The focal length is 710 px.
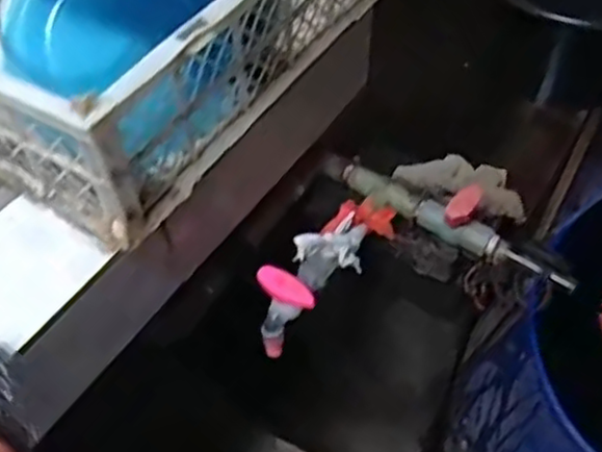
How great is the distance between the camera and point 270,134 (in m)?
0.785

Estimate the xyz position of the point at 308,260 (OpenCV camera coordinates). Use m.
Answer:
(0.007, 0.035, 0.709)

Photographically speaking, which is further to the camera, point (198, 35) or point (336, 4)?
point (336, 4)

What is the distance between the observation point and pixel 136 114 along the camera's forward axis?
1.591 ft

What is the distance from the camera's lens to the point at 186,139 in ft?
1.798

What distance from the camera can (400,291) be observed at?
87.7 centimetres

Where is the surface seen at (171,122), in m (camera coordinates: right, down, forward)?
(-0.095, -0.075, 0.514)

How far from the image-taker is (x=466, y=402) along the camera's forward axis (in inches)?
31.39

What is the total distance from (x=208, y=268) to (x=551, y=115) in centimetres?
57.7

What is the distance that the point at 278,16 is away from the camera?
0.598 m

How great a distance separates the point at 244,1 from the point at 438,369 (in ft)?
2.078

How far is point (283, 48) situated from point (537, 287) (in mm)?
340

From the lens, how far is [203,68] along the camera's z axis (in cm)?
53.7

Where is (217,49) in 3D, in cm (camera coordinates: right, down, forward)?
(-6.4, -13.6, 54.6)

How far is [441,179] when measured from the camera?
81.9cm

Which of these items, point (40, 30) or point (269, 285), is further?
point (269, 285)

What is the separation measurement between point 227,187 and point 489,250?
0.285m

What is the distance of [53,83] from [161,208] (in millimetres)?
124

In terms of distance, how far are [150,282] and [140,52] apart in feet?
0.639

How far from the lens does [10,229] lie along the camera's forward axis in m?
0.549
